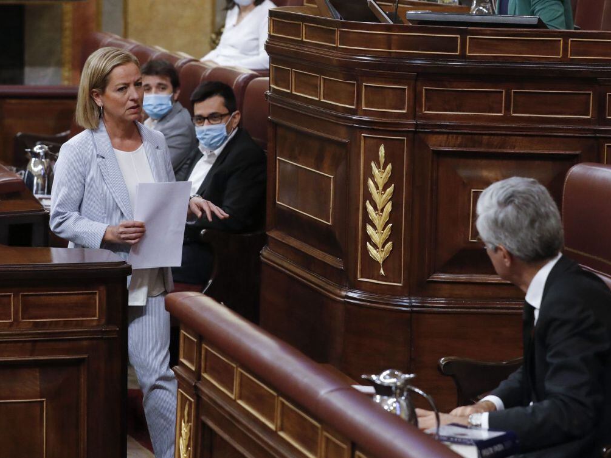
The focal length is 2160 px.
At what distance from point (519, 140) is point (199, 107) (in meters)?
2.86

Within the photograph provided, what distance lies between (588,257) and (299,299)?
2.79 m

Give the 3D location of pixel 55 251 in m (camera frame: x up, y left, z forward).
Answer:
(-0.07, 0.79, 6.86)

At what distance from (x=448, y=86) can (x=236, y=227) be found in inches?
96.6

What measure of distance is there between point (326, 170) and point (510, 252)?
3358 millimetres

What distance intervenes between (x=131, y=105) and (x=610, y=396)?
3.09 meters

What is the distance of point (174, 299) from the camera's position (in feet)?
18.0

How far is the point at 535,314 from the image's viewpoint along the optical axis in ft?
15.6

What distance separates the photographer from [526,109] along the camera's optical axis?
7.23m

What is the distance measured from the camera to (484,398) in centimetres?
500

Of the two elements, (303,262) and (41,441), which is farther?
(303,262)

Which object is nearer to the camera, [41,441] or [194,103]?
[41,441]

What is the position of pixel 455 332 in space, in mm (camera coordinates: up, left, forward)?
(-356, -516, 7402)

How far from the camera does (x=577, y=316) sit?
14.3 feet

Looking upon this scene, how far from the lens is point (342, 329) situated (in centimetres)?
761

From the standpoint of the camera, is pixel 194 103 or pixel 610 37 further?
pixel 194 103

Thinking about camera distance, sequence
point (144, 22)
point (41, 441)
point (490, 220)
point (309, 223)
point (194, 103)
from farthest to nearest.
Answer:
point (144, 22)
point (194, 103)
point (309, 223)
point (41, 441)
point (490, 220)

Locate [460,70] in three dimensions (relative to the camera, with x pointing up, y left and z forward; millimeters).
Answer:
(526, -514, 7152)

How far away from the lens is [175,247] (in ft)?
23.7

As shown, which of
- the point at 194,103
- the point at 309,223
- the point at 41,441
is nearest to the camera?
the point at 41,441

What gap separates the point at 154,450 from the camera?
24.3 ft

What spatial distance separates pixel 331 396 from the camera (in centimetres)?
400

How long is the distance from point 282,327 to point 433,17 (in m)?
1.84
